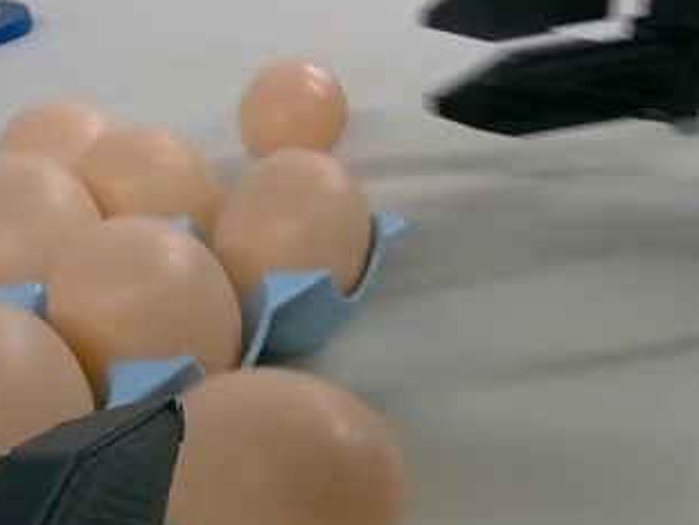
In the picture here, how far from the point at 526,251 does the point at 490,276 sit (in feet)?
0.07

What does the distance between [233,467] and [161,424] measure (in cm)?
6.9

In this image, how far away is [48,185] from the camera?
228 mm

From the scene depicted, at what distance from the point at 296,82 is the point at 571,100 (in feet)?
0.32

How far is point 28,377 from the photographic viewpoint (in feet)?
0.55

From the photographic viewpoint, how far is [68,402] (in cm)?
17.1

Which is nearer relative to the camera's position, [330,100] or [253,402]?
[253,402]

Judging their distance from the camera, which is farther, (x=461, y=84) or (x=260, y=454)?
(x=461, y=84)

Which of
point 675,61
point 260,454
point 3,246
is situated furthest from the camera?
point 675,61

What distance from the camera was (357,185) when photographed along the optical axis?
0.810 feet

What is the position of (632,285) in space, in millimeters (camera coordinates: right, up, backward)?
(87, -7, -270)

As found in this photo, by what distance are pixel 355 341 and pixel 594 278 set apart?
80 millimetres

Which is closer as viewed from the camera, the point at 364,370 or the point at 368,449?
the point at 368,449

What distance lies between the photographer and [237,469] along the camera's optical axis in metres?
0.16

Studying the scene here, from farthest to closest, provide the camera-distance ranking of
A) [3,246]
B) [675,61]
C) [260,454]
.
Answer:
[675,61] → [3,246] → [260,454]

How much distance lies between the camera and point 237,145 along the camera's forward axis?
0.40 metres

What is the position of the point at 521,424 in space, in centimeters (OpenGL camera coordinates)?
(4.2, -4.0, -21.3)

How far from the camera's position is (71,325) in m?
0.20

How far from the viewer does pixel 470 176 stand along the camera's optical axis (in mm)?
354

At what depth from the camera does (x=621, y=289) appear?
0.881ft

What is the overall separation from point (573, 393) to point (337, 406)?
0.08 m

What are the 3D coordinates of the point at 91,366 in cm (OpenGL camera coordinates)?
(-5.4, -2.2, -19.1)

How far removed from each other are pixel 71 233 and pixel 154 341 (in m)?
0.05
